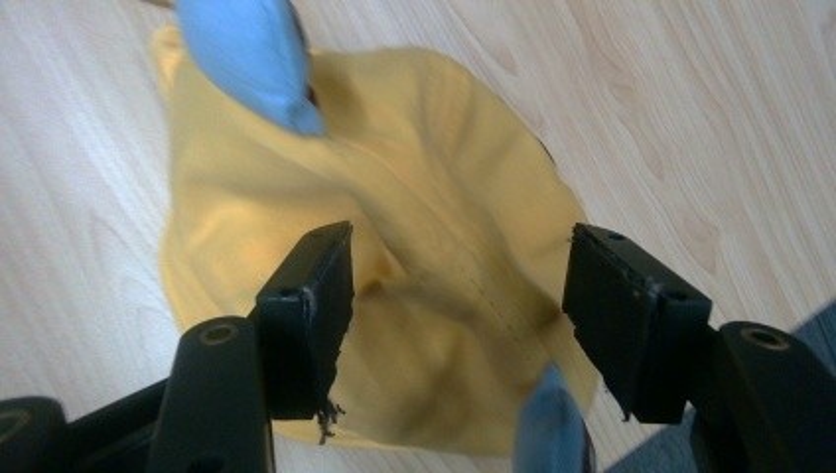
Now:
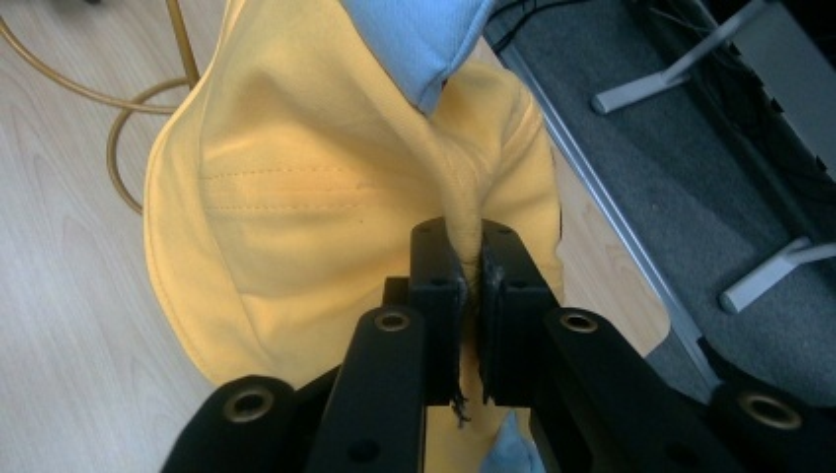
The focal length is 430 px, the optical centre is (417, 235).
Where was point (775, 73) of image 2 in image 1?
out of view
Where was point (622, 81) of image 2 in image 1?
out of view
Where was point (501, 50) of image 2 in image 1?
out of view
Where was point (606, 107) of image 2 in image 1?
out of view
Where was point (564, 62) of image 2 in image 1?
out of view
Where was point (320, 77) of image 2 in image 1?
moved
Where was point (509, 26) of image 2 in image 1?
out of view
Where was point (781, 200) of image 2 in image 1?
out of view
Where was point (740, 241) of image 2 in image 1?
out of view
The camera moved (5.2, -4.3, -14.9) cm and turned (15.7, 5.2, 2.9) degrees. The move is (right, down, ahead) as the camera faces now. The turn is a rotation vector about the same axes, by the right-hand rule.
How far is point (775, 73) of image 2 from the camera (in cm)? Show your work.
In image 1: out of view, so can't triangulate
Estimated depth ≈ 134.7 cm
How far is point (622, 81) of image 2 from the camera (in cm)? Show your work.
In image 1: out of view, so can't triangulate
Estimated depth ≈ 153.1 cm
